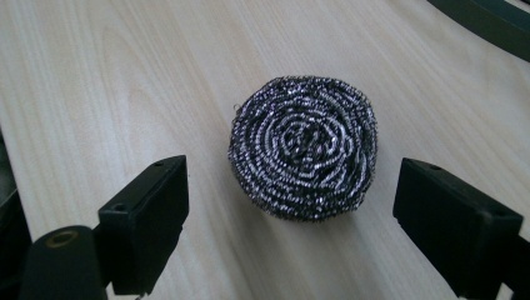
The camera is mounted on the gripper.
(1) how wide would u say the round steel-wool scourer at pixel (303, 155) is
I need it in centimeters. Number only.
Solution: 5.5
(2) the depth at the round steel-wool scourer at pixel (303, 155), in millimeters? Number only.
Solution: 97
